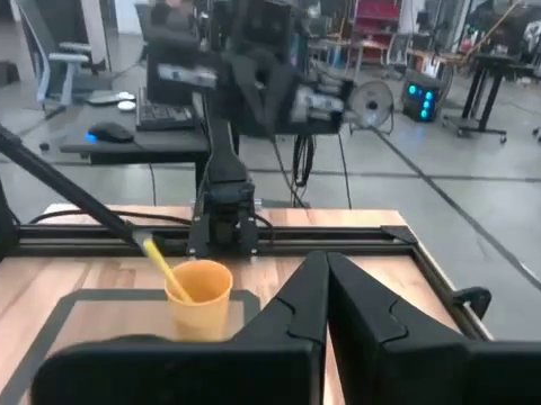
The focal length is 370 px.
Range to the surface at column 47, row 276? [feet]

1.9

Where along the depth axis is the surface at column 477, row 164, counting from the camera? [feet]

11.7

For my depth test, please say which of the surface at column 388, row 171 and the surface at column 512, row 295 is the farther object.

surface at column 388, row 171

